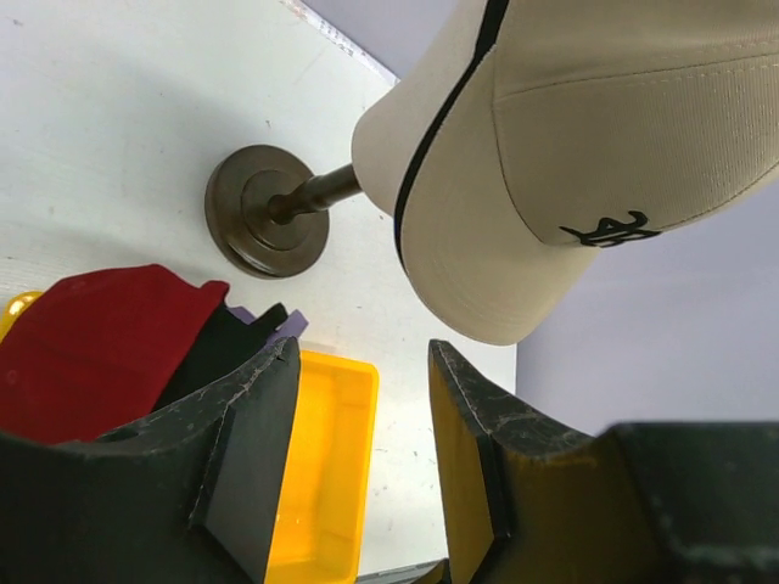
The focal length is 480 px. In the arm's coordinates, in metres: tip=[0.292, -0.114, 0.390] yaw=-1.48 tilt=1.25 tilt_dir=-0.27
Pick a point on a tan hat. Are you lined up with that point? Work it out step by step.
Tan hat: pixel (558, 130)
Spot straight below the gripper: (132, 371)
Offset right in the picture ≈ 0.098 m
Offset up in the picture ≈ 0.108 m
Picture right, in the arm's axes = (cos(yaw), sin(yaw)) = (cos(-1.48), sin(-1.48)) = (0.091, -0.996)
Picture up, in the arm's axes = (-sin(yaw), cos(yaw)) = (0.996, 0.091)
Move = offset right × picture right + offset up × picture up = 0.098 × (0.091, -0.996) + 0.108 × (0.996, 0.091) = (0.116, -0.088) m
Goal = tip + move = (0.292, -0.114) + (0.116, -0.088) = (0.408, -0.202) m
Distance to move = √(0.116² + (-0.088)²) = 0.146 m
Lined up (within 0.02 m)? 0.146 ≥ 0.02, so no
